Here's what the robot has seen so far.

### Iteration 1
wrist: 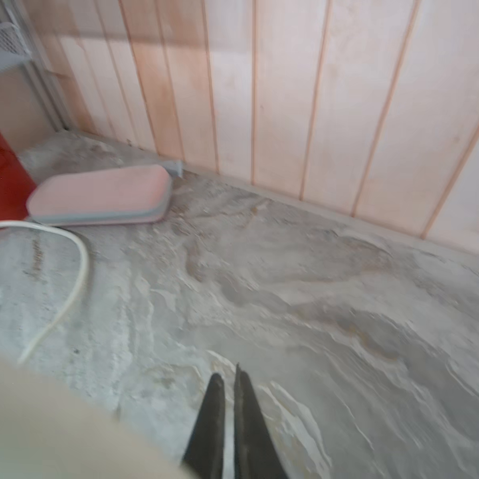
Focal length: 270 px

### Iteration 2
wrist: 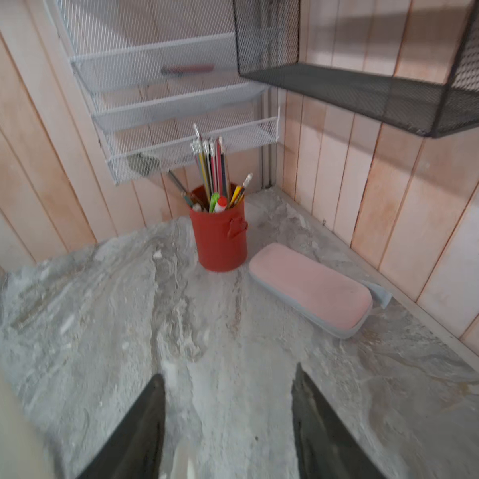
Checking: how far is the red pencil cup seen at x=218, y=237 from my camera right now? Roughly 42.3 cm.
